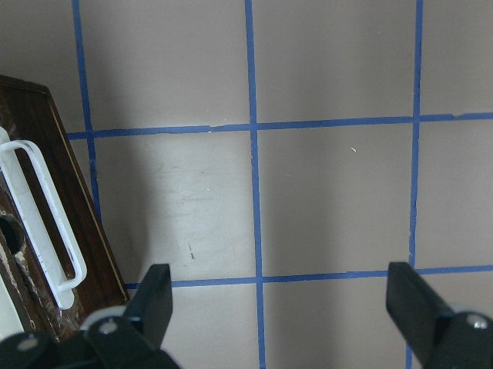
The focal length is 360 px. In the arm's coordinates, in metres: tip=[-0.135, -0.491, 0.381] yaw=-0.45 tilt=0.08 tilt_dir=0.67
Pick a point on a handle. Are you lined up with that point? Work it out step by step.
Handle: at (60, 286)
Going straight down, the gripper lands at: (257, 176)
Gap right in the picture ≈ -0.210 m
Gap up in the picture ≈ -0.092 m
Picture right, in the arm's axes = (cos(yaw), sin(yaw)) = (cos(-0.45), sin(-0.45)) = (0.900, -0.435)
Picture up, in the arm's axes = (-sin(yaw), cos(yaw)) = (0.435, 0.900)
Move = gap right × picture right + gap up × picture up = -0.210 × (0.900, -0.435) + (-0.092) × (0.435, 0.900) = (-0.229, 0.009) m
New position = tip + move = (-0.135, -0.491) + (-0.229, 0.009) = (-0.364, -0.482) m
Distance to move = √((-0.229)² + 0.009²) = 0.229 m
Lined up (within 0.02 m)? 0.229 ≥ 0.02, so no
